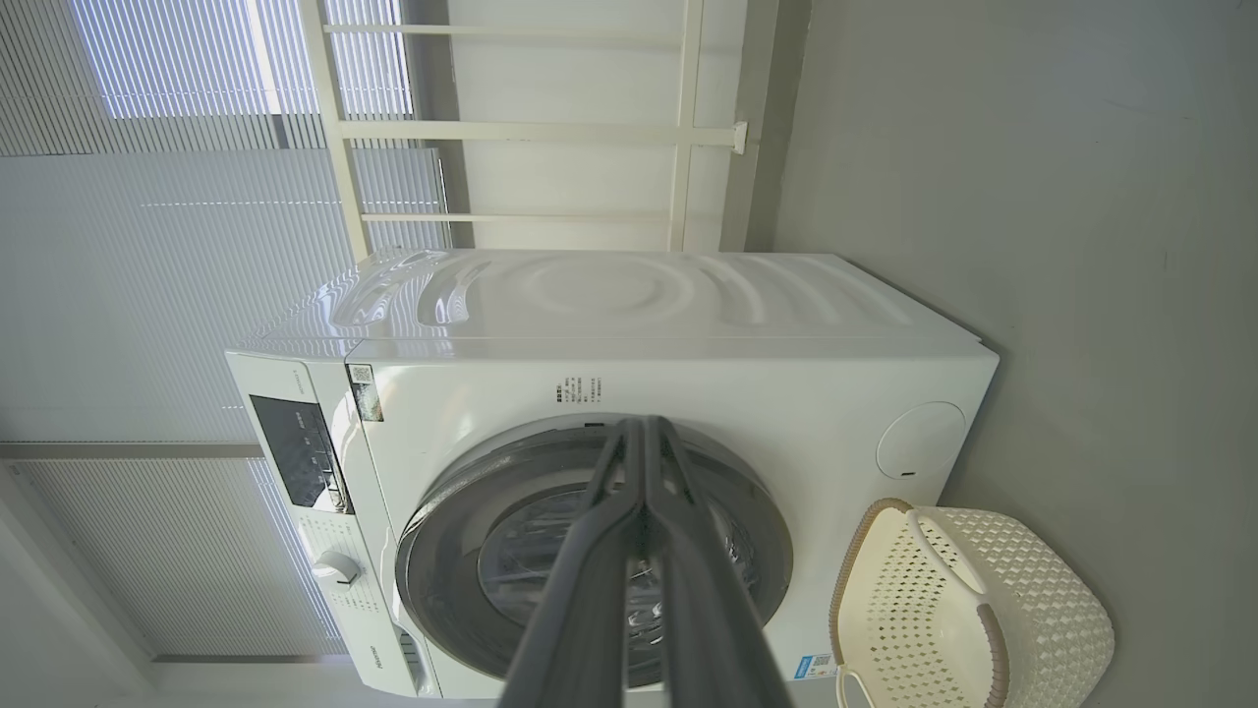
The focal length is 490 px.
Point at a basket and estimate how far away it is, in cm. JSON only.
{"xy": [928, 608], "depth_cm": 59.4}
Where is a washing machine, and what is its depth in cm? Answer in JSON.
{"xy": [443, 382], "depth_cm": 45.5}
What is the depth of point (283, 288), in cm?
118.6
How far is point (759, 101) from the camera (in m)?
1.029
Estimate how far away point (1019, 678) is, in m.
0.343
